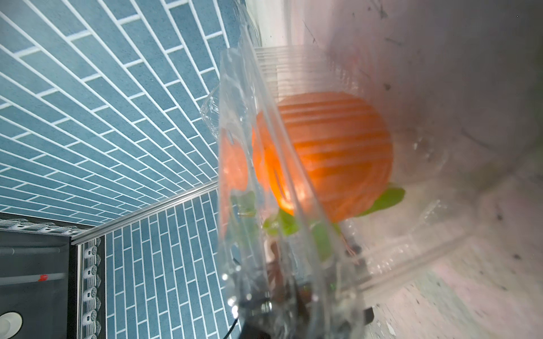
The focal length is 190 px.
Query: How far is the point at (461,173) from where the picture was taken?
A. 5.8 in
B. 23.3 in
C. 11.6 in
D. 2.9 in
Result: D
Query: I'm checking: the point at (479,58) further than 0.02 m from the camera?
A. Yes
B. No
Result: A
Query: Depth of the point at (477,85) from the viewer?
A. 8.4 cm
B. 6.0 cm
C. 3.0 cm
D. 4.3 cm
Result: B
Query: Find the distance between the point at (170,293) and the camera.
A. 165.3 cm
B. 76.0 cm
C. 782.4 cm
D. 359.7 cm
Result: B
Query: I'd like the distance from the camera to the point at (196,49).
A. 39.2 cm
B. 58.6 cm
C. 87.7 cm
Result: A
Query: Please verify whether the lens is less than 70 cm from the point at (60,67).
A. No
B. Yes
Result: B
